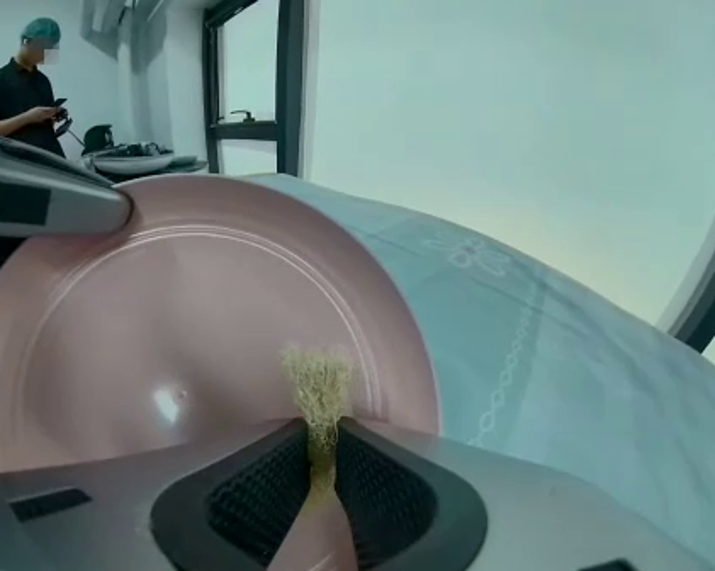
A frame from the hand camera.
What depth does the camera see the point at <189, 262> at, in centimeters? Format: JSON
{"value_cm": 14.2}

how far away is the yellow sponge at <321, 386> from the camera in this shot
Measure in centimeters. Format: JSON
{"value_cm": 10.6}

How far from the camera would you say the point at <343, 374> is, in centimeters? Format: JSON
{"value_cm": 11.0}

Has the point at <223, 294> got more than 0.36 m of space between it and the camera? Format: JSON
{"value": false}

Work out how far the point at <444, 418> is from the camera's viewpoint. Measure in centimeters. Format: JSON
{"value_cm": 17.8}

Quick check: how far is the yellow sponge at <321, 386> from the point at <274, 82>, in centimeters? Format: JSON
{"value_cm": 152.7}

